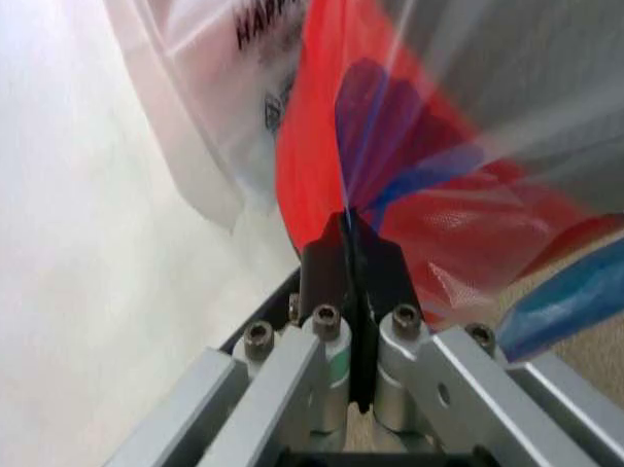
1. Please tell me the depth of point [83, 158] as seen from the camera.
~29.7 cm
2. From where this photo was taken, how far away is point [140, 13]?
~22.6 cm
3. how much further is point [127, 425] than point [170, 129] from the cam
~16.4 cm
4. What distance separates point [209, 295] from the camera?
~42.4 cm
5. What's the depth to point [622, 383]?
~33.2 cm
